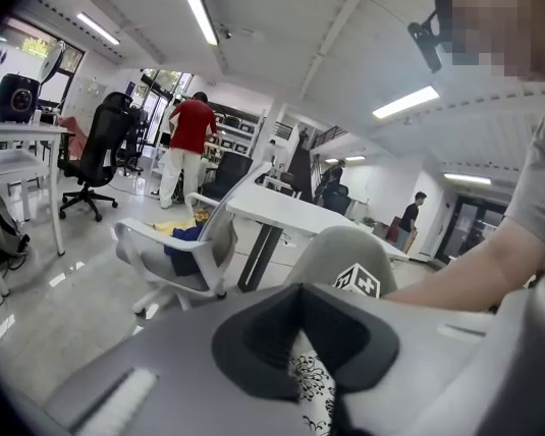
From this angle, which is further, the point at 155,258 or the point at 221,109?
the point at 221,109

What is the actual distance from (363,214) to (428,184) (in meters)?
2.016

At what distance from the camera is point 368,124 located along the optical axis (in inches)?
113.12

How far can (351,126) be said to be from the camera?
10.163 ft

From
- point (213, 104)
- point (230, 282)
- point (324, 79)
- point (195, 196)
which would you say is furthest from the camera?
point (213, 104)

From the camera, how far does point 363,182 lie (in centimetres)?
441.5

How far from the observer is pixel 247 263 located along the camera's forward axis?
1.046 metres

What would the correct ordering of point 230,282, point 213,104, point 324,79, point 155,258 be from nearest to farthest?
point 155,258
point 230,282
point 324,79
point 213,104

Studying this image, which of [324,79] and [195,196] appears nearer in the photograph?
[195,196]

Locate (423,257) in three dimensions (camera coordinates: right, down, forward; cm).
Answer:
(438.9, 124.8, 321.2)

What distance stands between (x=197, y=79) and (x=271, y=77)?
642.1 cm

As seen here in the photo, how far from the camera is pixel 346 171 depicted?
531.6 centimetres

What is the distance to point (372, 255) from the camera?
0.386 meters

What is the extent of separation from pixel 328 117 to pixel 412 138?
6.627 ft

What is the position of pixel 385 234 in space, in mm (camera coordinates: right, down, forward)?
(2553, 415, 2931)

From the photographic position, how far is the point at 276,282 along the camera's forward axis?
1350 mm

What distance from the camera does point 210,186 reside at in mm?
2146

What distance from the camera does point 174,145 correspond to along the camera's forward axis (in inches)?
67.71

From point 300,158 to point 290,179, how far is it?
3.403 meters

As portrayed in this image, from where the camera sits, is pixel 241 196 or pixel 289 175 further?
pixel 289 175

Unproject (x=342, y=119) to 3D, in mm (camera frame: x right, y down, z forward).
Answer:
(1650, -2405, 3062)

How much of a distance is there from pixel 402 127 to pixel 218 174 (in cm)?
352.9

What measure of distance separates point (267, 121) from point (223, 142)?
1.091 m
